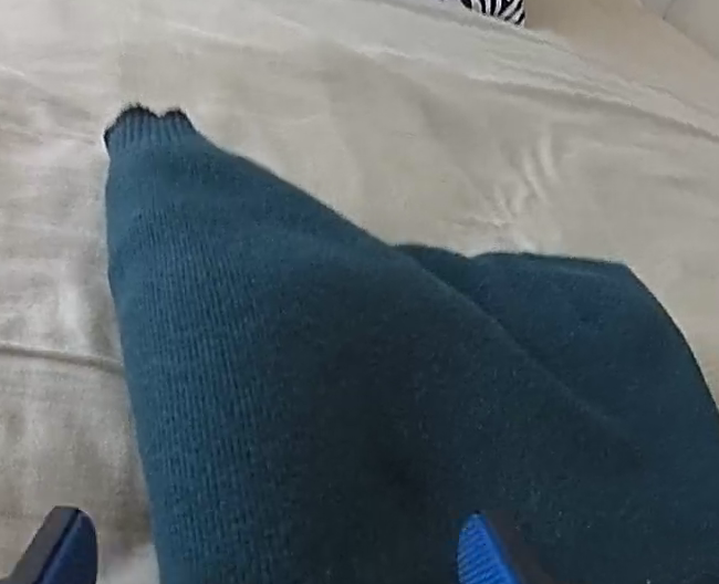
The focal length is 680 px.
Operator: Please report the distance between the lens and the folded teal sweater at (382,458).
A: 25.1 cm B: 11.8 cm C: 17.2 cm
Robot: C
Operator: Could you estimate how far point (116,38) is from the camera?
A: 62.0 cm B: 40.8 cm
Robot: B
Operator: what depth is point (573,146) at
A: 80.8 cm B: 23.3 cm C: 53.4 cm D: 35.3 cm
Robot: C
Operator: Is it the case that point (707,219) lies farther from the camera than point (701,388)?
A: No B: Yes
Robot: B
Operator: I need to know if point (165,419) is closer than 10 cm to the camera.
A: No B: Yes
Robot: A
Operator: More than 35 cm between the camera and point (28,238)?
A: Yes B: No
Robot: B
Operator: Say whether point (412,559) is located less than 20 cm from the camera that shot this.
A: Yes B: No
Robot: A
